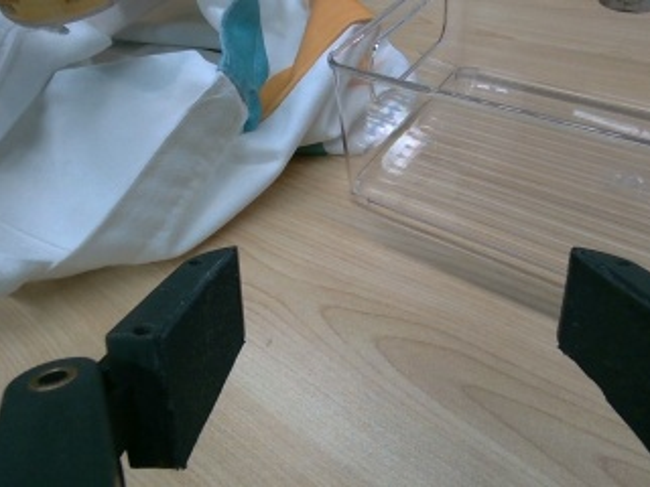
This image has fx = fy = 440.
<question>Which object lies further away from the lens, the bag @ x=86, y=153 or the spot at x=514, y=449?</question>
<answer>the bag @ x=86, y=153</answer>
<question>Guess how far the spot at x=573, y=236 is from the lens.</question>
<answer>approximately 202 millimeters</answer>
<question>Judging from the image, how far is the spot at x=330, y=173 from the bag @ x=86, y=153?</question>
<answer>approximately 141 millimeters</answer>
